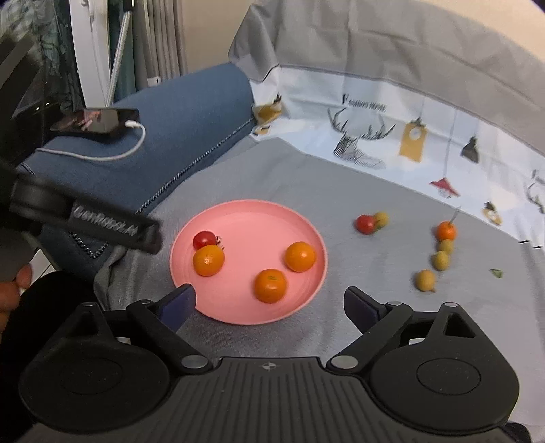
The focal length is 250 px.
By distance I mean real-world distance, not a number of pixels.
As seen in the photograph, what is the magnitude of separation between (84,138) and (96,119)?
39mm

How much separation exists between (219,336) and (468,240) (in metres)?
0.449

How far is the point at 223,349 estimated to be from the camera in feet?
0.819

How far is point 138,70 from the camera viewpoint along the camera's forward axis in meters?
0.664

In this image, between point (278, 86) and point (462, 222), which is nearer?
point (462, 222)

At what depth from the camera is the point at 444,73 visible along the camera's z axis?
42.5 centimetres

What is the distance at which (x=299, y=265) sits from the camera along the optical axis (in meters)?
0.309

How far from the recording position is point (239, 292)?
0.297 meters

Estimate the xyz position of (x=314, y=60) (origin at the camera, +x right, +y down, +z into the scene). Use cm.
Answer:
(11.0, -42.6, 54.0)

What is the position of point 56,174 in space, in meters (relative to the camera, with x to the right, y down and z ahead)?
(-0.264, -0.066, 0.226)

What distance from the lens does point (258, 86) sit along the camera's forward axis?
0.556m

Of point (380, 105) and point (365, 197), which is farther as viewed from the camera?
point (380, 105)

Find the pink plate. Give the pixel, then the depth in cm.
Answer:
[238,214], 38.0 cm

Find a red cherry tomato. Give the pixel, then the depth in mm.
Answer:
(204, 240), 324 mm

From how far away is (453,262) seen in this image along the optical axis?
337mm

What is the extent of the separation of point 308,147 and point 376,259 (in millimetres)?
320

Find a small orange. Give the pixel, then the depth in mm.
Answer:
(209, 260), 299 mm

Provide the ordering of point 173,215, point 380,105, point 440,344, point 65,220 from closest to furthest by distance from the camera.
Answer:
1. point 440,344
2. point 65,220
3. point 173,215
4. point 380,105

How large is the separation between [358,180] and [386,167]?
101 mm

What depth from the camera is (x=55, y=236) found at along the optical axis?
0.711ft
